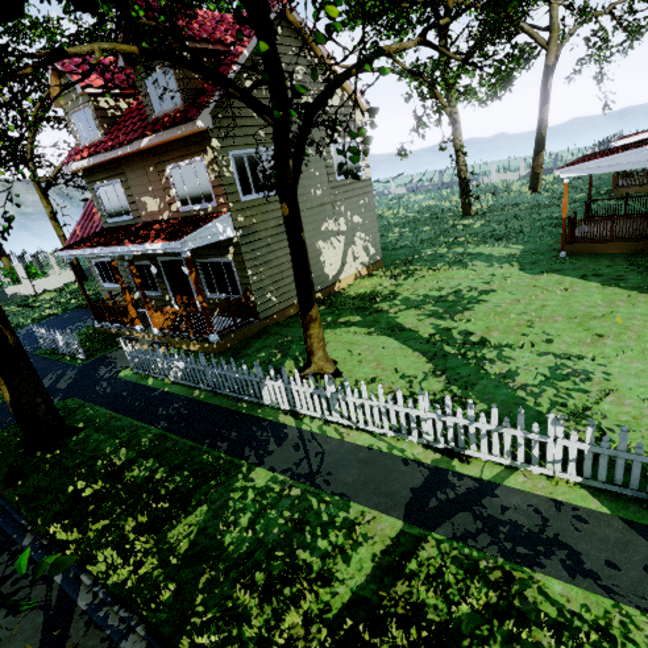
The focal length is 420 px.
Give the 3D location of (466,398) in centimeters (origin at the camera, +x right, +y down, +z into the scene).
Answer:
(284, 148, 804)

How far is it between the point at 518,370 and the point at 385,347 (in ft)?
11.7

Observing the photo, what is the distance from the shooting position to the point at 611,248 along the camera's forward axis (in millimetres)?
15278

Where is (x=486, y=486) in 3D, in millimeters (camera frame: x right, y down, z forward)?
(2428, 2424, 5913)

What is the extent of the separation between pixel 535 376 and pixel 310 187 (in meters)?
10.9

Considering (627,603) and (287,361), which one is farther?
(287,361)

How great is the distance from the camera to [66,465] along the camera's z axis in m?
9.03

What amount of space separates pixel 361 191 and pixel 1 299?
26.1 meters

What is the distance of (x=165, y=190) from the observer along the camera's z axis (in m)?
15.0

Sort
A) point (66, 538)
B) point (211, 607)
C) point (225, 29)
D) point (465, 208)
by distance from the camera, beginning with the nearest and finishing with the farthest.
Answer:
point (211, 607) → point (66, 538) → point (225, 29) → point (465, 208)

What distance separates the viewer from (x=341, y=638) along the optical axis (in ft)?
14.2

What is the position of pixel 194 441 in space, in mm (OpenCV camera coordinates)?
(-2680, 2487, 8828)

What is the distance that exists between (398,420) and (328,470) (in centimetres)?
176

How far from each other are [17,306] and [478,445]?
31859 millimetres

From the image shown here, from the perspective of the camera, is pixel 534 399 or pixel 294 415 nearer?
pixel 534 399

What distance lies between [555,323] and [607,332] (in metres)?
1.29

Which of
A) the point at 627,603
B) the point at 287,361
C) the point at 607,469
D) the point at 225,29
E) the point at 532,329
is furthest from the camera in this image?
the point at 225,29

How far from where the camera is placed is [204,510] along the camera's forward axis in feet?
22.4

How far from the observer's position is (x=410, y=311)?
13530 millimetres

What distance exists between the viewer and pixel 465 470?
249 inches

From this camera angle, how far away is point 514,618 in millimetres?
4110

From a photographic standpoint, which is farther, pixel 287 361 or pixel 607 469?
pixel 287 361

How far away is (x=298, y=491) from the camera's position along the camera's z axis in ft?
22.0
